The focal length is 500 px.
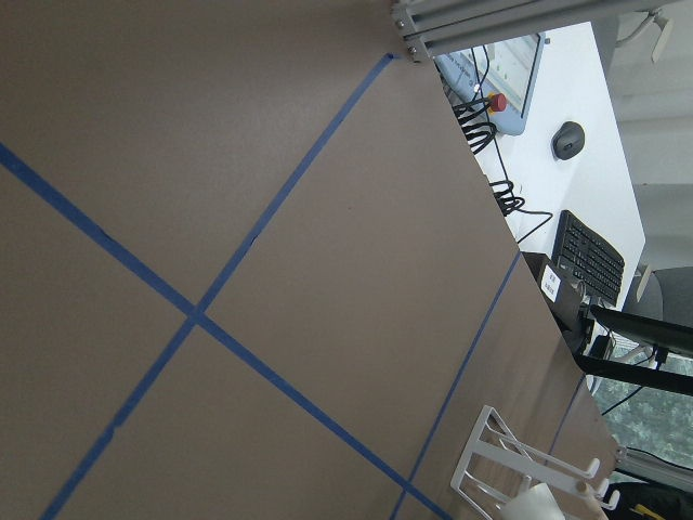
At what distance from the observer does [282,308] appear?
483 millimetres

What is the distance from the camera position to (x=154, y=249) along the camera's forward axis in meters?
0.390

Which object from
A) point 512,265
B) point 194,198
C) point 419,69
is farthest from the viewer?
point 512,265

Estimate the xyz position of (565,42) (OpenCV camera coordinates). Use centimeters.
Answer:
(47.0, -47.3, 108.1)

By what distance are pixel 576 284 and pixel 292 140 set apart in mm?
871

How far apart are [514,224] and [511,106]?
0.772 ft

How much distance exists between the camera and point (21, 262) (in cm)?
32.8

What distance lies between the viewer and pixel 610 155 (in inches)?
52.33

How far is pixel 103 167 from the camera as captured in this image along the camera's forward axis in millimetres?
358

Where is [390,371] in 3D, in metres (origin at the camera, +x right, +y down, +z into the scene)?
(0.052, 0.130, 0.607)

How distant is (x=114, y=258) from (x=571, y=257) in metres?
1.057

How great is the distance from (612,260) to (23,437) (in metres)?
1.396

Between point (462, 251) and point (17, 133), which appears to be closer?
point (17, 133)

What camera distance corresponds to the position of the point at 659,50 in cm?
201.8

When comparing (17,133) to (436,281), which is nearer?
(17,133)

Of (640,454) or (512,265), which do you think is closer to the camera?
(512,265)

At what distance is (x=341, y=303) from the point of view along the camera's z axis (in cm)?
53.9

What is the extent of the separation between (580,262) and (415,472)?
77.7 cm

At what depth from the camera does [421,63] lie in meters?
0.590

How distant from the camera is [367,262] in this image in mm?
561

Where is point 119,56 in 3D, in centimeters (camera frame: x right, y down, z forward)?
(-16.2, -14.7, 35.9)

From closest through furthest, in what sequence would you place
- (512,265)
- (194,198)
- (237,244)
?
1. (194,198)
2. (237,244)
3. (512,265)

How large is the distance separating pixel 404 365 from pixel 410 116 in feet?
0.988
